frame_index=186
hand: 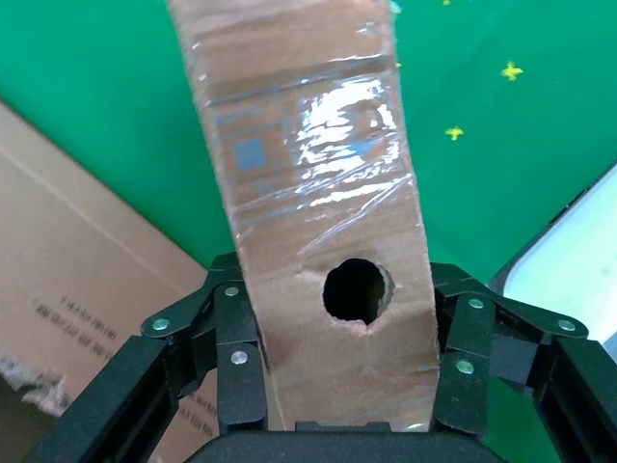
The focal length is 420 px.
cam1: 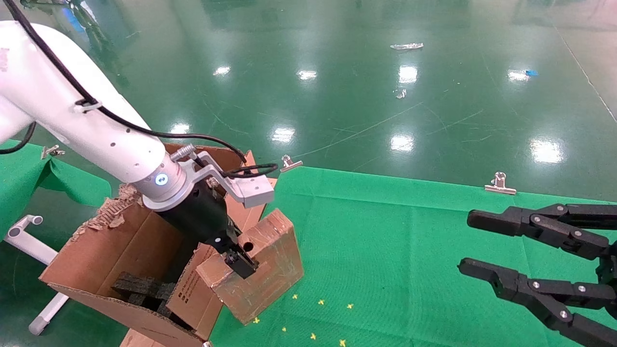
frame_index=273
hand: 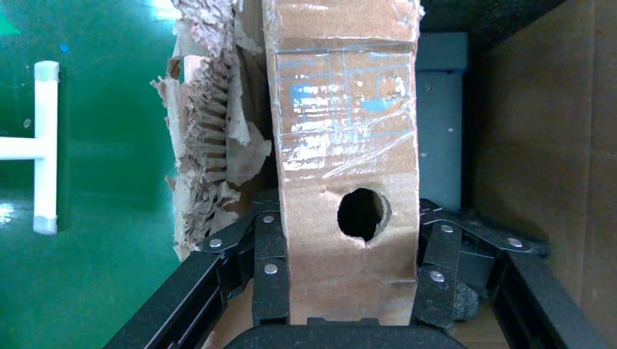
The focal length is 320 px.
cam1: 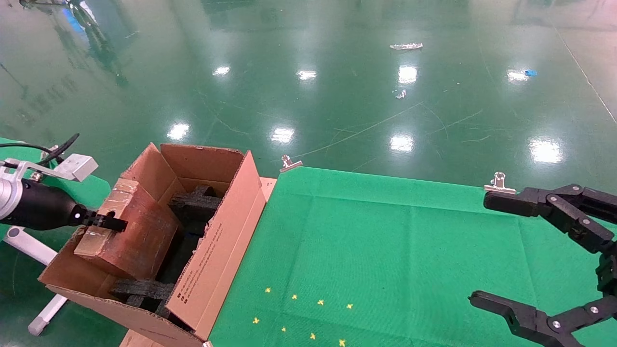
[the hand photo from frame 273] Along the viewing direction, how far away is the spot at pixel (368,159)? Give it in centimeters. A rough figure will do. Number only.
12

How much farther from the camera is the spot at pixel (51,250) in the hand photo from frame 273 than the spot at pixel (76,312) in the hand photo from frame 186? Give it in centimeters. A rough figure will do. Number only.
18

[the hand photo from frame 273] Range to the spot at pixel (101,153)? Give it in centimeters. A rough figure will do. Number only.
35

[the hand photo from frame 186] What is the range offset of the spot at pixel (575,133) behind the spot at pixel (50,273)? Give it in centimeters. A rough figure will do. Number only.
15

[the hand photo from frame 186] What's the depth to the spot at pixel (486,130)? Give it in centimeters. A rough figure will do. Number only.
35

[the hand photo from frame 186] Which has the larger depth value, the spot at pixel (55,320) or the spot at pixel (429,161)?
spot at pixel (429,161)

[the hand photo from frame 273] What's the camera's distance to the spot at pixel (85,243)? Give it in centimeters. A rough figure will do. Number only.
37

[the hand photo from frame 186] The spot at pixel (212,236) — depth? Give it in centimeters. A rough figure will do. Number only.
35

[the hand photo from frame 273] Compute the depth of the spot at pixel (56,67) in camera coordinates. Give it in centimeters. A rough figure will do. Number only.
33

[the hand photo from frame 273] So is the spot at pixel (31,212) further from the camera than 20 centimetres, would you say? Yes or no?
yes

